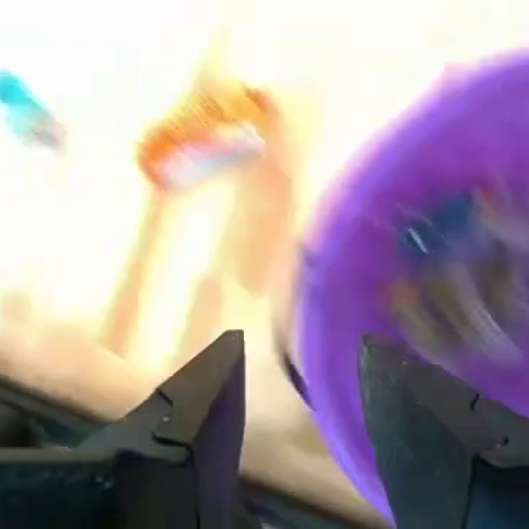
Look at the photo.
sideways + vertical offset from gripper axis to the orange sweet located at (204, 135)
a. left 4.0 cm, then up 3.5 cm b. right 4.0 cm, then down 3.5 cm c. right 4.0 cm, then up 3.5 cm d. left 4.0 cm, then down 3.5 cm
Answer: a.
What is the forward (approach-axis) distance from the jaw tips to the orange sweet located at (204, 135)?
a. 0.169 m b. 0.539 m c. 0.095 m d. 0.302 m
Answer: a.
